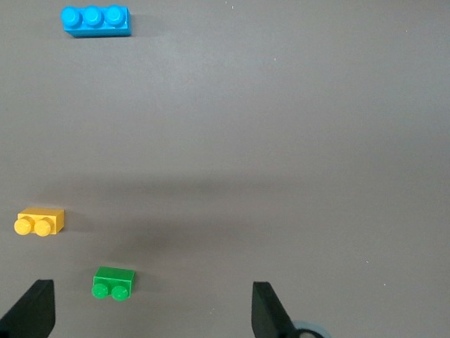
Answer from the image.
Query: If someone blew on the green brick at <113, 282> from the side facing the middle of the photo, which way would it drift in the image, right or left?
A. left
B. right
Result: A
Query: If a laser pointer's dot moved from the yellow block at <41, 223> to the green brick at <113, 282> on a screen displaying this picture, would it travel right or left?
A. left
B. right
Result: B
